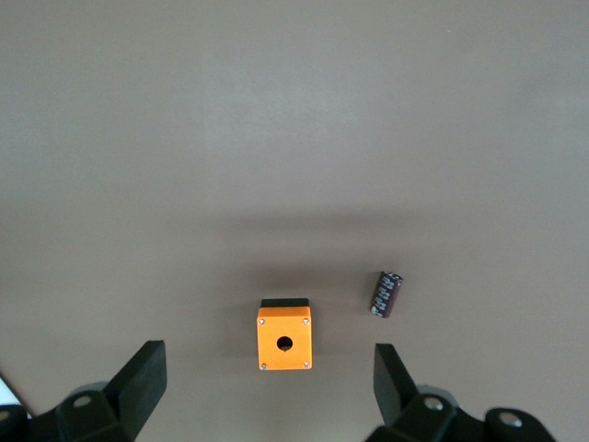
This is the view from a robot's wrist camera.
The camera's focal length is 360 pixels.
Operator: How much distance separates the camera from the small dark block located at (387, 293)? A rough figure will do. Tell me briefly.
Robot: 50 centimetres or so.
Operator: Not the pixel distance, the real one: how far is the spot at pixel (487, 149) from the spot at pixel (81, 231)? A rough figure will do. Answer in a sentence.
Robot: The distance is about 58 centimetres.
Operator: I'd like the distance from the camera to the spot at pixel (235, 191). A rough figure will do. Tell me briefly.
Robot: 50 centimetres or so.
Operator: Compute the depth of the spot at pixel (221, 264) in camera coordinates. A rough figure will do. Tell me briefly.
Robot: Depth: 52 centimetres.
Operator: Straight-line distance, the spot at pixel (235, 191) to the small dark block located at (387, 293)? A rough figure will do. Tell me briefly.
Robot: About 26 centimetres, straight-line.
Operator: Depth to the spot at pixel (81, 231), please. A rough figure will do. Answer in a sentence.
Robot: It's 51 centimetres away.
